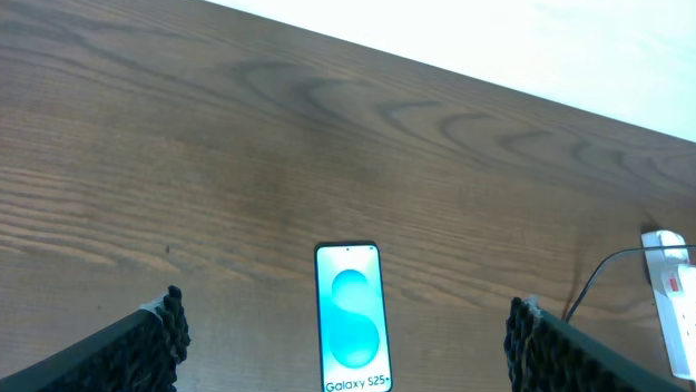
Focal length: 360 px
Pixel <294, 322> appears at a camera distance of 381 mm.
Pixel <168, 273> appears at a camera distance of 363 mm.
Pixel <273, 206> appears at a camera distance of 414 mm.
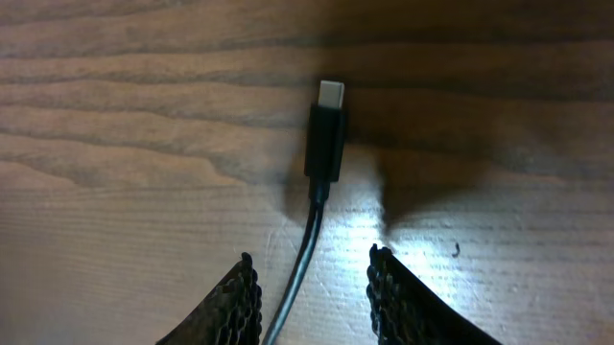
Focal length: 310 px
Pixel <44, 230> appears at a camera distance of 168 mm.
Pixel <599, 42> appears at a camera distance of 71 mm.
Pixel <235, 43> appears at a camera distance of 97 mm.
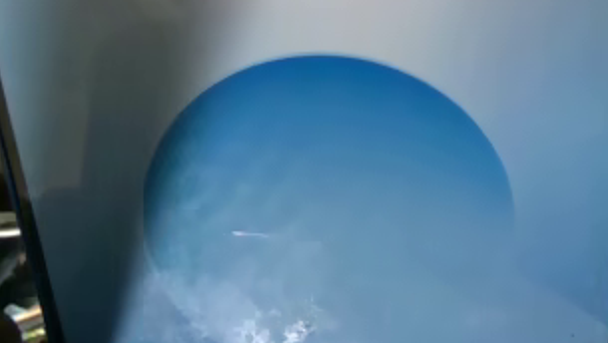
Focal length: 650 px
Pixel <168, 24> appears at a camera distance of 69 mm.
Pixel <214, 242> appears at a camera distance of 80 mm.
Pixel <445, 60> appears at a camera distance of 68 mm.
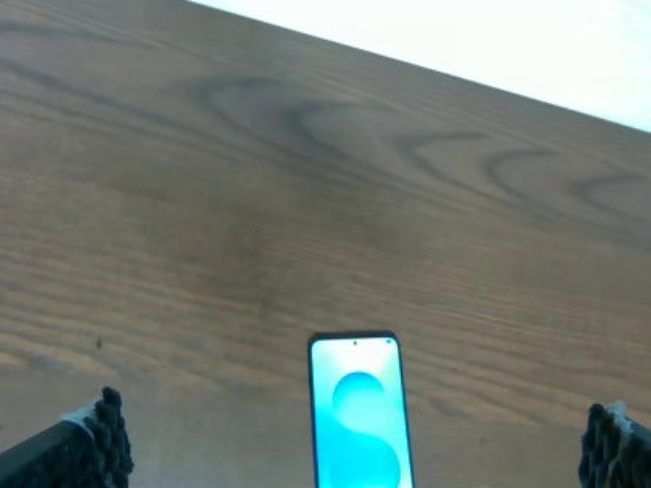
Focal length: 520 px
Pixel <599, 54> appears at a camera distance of 499 mm.
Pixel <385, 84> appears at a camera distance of 522 mm.
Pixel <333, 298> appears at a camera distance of 428 mm.
